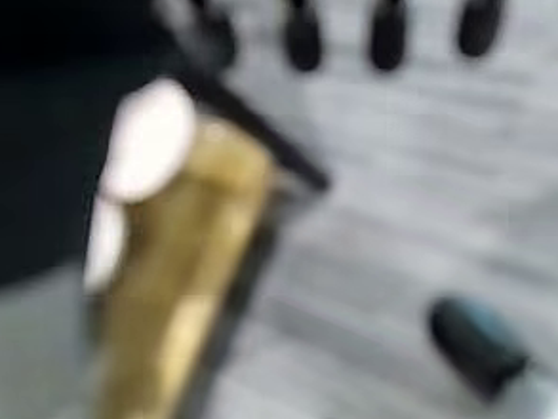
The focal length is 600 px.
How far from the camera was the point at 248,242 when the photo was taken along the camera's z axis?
2.747 ft

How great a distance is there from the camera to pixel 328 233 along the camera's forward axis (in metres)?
0.78

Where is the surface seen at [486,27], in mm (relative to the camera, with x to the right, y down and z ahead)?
(66, -58, 183)

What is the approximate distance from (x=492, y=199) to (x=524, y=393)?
300 millimetres

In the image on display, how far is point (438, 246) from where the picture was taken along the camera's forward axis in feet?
2.31

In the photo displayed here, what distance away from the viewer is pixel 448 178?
72.4cm

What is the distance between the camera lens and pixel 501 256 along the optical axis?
66.5 cm

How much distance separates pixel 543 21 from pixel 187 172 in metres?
0.49

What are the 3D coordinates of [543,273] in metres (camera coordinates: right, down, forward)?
(0.292, 0.071, 0.638)

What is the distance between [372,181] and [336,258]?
4.30 inches

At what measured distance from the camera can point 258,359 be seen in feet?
2.55

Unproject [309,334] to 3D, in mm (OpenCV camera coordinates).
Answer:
(39, 153, 753)

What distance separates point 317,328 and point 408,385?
133mm

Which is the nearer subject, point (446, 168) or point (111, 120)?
point (111, 120)

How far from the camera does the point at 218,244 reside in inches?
27.87

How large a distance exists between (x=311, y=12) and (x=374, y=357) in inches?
22.80

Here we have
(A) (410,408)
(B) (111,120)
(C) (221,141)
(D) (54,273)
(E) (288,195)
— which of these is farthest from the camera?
(E) (288,195)

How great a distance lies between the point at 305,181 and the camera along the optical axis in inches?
30.04

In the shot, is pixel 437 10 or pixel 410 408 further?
pixel 437 10

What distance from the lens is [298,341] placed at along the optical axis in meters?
0.76

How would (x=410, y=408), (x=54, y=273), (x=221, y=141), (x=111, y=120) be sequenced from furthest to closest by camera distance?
(x=221, y=141) → (x=410, y=408) → (x=54, y=273) → (x=111, y=120)

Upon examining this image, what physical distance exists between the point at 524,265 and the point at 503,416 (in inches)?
10.02
